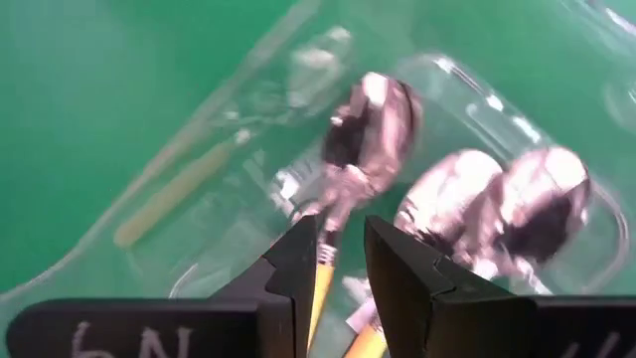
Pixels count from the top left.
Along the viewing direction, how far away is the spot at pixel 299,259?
The depth is 7.4cm.
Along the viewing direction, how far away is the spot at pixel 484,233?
The depth is 13.7cm.
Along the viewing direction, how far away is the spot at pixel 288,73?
The depth is 19.5cm.
